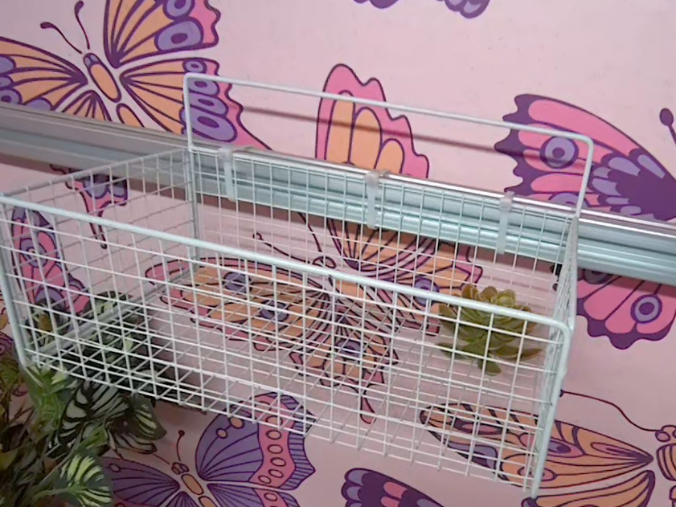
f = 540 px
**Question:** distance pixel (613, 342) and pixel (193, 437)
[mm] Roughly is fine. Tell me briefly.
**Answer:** That's roughly 400 millimetres.

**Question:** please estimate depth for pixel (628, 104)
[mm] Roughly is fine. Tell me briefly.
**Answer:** Maybe 331 millimetres.

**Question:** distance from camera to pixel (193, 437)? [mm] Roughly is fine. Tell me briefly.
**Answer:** Looks like 545 millimetres.

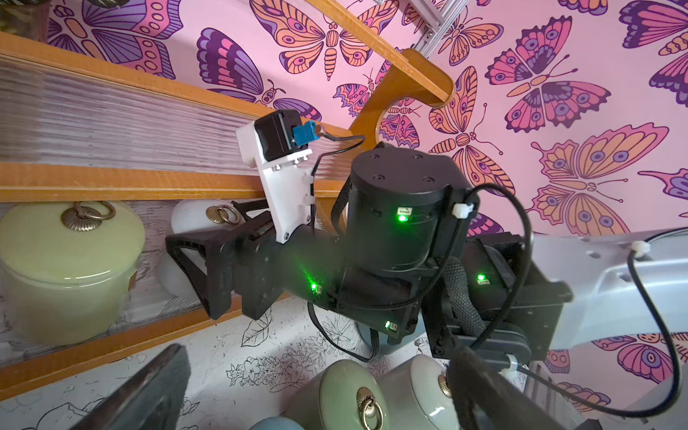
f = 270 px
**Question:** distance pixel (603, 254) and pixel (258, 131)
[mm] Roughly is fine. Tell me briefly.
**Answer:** That's roughly 256 millimetres.

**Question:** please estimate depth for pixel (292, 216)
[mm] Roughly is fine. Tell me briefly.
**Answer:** Maybe 217 millimetres.

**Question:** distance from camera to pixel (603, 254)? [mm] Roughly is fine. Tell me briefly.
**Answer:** Looks like 203 millimetres.

